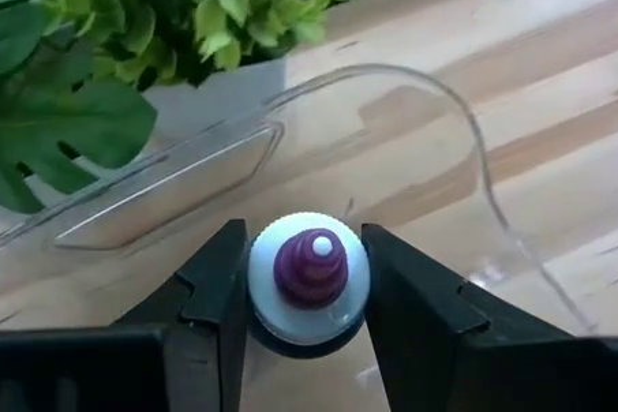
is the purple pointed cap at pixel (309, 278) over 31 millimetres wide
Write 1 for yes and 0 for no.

0

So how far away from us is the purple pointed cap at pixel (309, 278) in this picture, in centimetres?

approx. 8.2 centimetres

